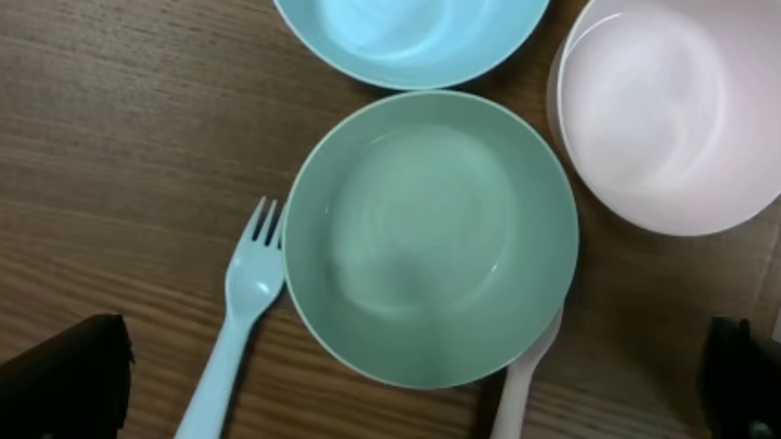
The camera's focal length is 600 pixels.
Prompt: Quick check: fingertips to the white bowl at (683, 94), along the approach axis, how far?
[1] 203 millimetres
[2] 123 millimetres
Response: 1

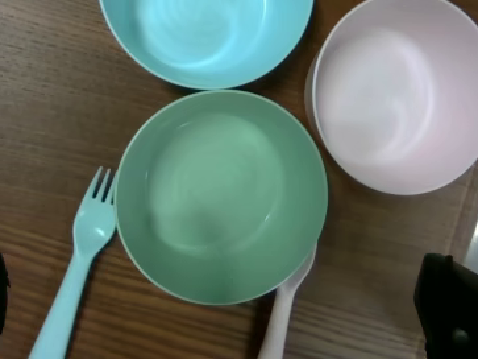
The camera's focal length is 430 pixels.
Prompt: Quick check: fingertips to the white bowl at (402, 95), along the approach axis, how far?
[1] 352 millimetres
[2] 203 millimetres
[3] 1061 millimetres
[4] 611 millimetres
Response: 2

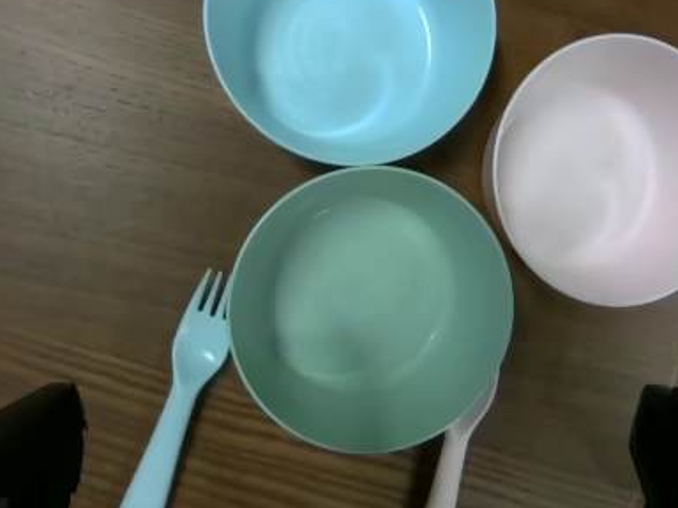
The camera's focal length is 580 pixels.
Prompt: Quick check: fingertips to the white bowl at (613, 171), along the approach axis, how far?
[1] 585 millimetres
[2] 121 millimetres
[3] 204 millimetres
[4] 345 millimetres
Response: 3

